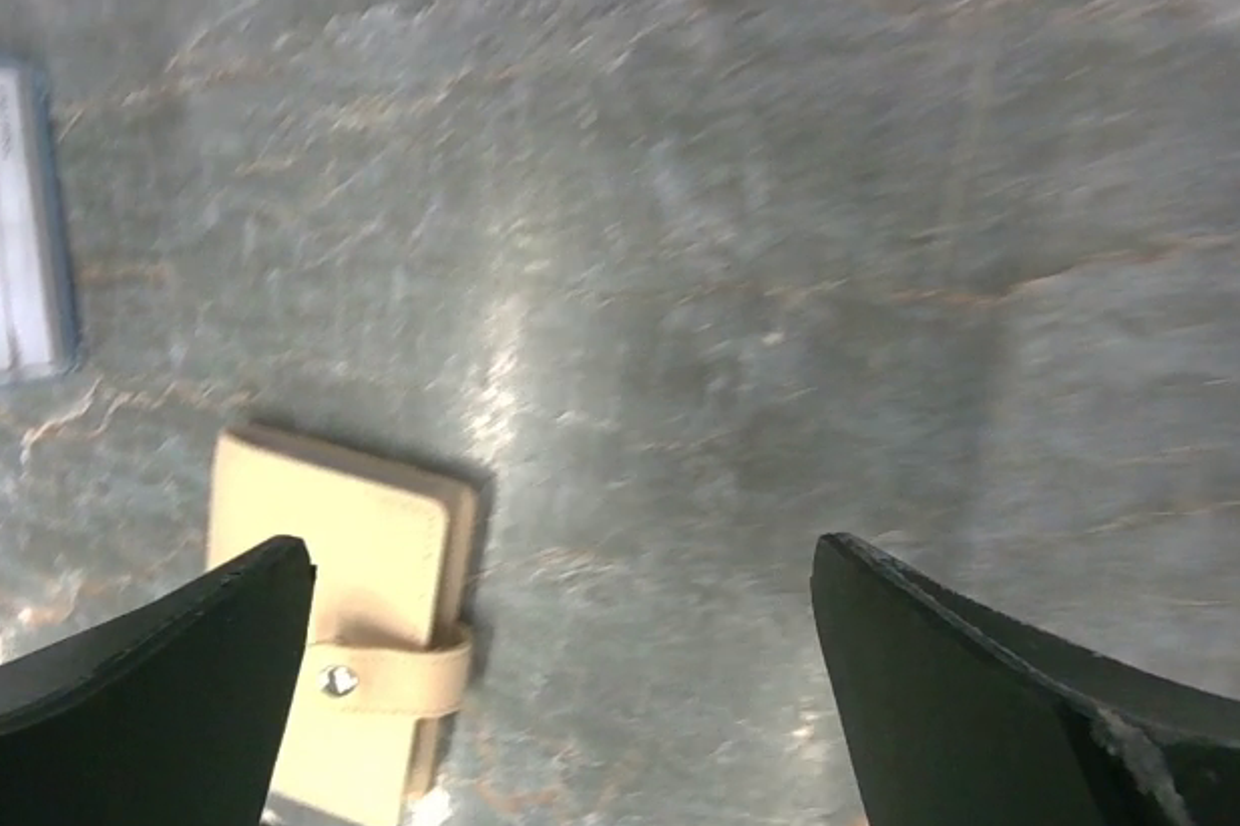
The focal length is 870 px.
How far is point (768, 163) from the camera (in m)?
0.201
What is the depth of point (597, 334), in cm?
22.2
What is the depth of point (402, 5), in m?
0.217
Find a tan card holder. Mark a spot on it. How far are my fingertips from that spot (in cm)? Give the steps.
Where the fingertips would meet: at (561, 553), depth ≈ 14.9 cm
Tan card holder: at (380, 515), depth ≈ 23.2 cm
Forward = object depth − fingertip depth = 23.2 − 14.9 = 8.3 cm
Right of the fingertips ≈ -4.9 cm
Down from the fingertips ≈ -0.1 cm
Total distance = √(forward² + right² + down²) = √(8.3² + (-4.9)² + (-0.1)²) = 9.6 cm
